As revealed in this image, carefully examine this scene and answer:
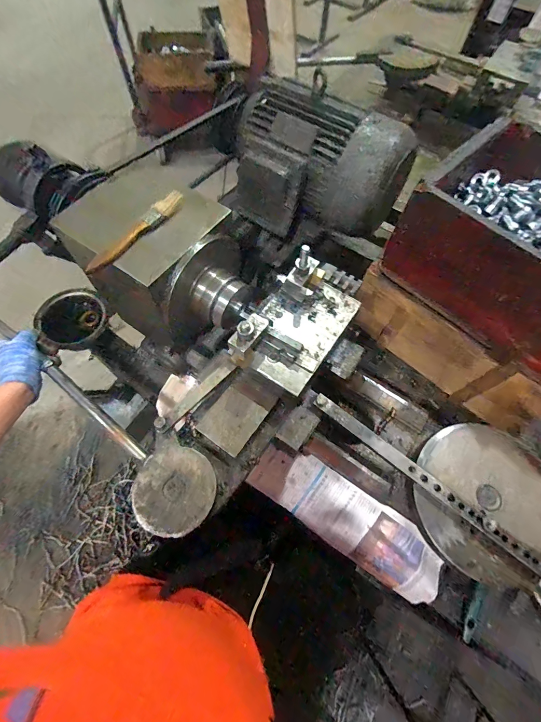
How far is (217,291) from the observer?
429mm

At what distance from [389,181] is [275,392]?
1.321 feet

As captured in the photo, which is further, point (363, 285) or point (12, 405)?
point (363, 285)

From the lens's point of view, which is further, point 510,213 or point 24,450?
point 24,450

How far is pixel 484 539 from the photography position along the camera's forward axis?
40.9cm

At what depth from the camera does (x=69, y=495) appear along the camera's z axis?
1244 mm

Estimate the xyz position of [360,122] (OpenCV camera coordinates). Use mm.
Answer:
(149, -394, 547)

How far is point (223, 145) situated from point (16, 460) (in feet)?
4.34

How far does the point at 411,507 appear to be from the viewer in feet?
1.48

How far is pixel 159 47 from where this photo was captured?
1.76 metres

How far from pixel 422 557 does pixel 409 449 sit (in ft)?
0.55

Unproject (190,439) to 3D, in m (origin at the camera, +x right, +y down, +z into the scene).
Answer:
(-0.108, 0.105, 0.449)

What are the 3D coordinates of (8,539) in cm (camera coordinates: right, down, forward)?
(-91.1, 62.0, 115.6)

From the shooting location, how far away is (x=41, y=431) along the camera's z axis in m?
1.29

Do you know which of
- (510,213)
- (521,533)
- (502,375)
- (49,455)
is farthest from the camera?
(49,455)

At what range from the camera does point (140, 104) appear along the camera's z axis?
5.620 feet

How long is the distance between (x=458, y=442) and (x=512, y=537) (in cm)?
11.9

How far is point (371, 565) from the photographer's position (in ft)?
1.72

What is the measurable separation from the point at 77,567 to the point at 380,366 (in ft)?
3.88

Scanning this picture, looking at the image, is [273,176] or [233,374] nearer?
[233,374]

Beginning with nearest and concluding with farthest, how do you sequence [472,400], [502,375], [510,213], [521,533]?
1. [521,533]
2. [510,213]
3. [502,375]
4. [472,400]

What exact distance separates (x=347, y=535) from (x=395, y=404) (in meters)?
0.22

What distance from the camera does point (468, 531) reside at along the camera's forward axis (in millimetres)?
414
